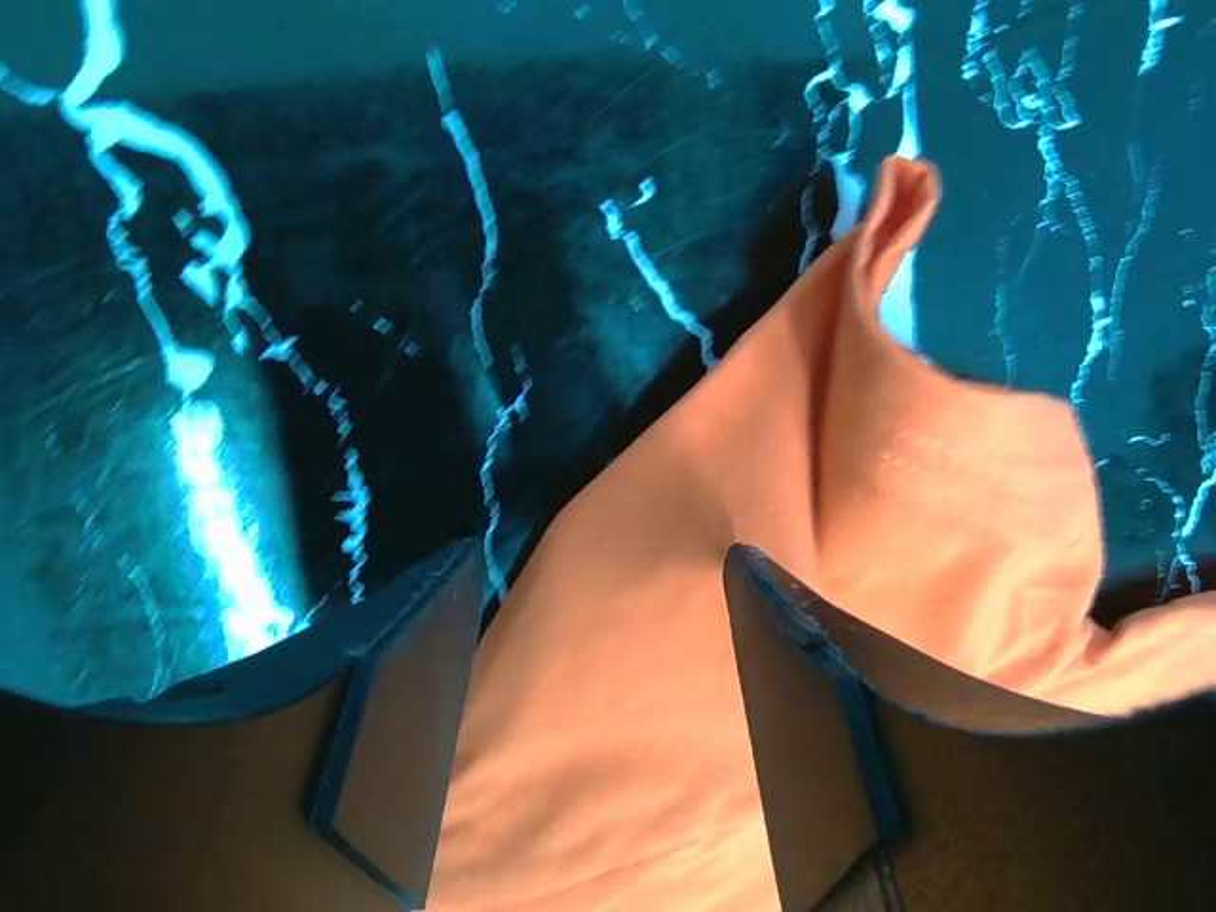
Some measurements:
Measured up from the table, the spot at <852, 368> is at 0.021 m.
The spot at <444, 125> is 0.000 m above the table.
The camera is 0.141 m above the table.
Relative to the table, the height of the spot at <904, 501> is 0.024 m.
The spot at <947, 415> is 0.028 m above the table.
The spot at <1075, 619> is 0.015 m above the table.
